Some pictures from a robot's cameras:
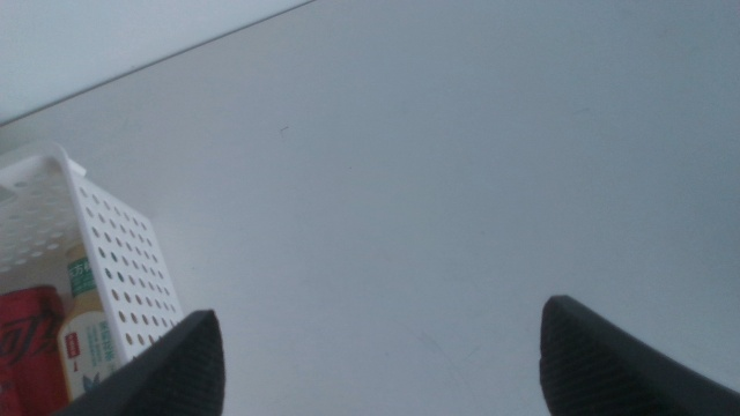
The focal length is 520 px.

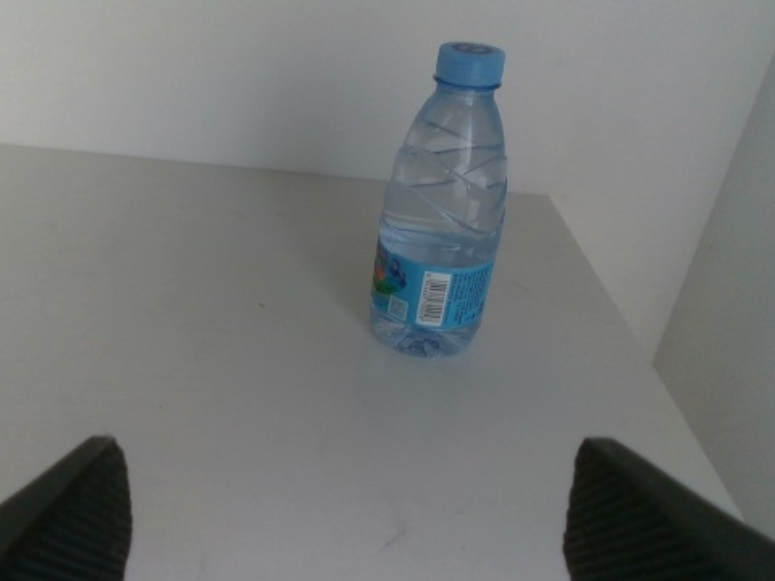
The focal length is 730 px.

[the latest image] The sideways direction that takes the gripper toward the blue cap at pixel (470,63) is right.
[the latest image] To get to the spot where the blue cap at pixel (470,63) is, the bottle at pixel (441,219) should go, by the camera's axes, 8 mm to the right, 70 mm up and 33 mm back.
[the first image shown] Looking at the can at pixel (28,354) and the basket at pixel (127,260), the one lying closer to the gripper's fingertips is the basket.
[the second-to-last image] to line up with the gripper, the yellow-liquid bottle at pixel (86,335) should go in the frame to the right.
